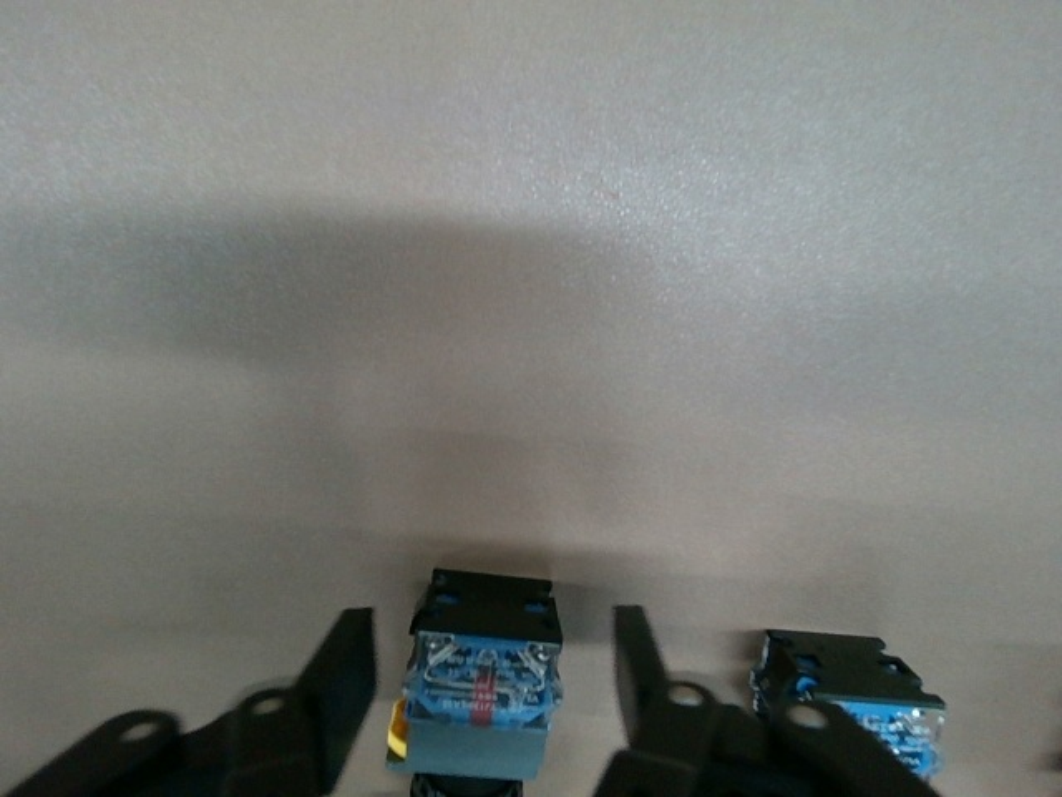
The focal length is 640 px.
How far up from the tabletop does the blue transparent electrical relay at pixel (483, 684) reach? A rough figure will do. 0.03m
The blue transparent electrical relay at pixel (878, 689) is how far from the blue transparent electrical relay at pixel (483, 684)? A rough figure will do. 0.09m
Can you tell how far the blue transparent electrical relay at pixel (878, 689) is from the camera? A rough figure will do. 0.15m
